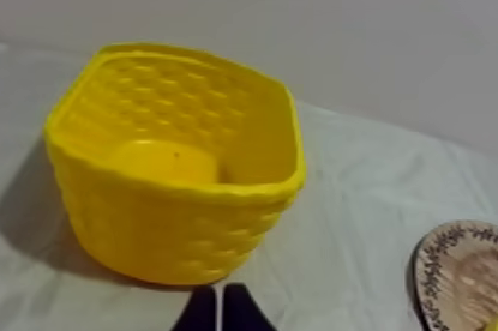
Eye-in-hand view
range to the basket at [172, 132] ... 51 centimeters
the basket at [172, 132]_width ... 18 centimeters
